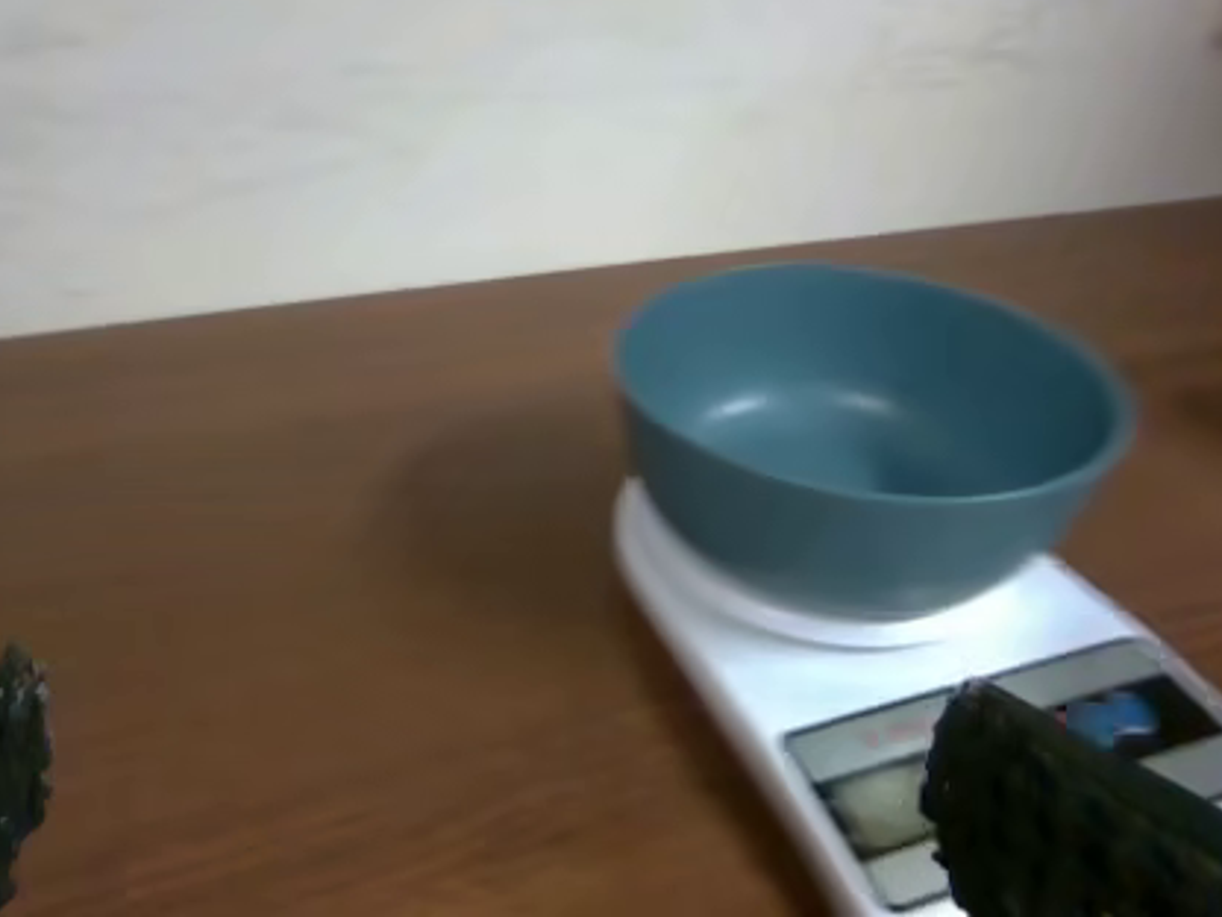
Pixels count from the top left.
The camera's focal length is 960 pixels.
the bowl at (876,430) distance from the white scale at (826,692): 13.5cm
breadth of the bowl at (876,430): 13.7cm
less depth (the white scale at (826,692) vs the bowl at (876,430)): the white scale
